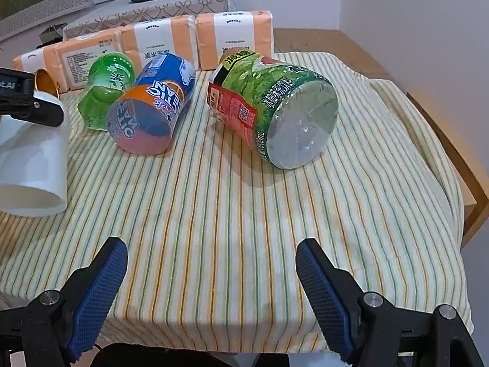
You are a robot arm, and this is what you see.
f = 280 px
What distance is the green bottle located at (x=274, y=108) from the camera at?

It's 18.9 centimetres away.

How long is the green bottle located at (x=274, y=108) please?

Estimated 11.8 centimetres.

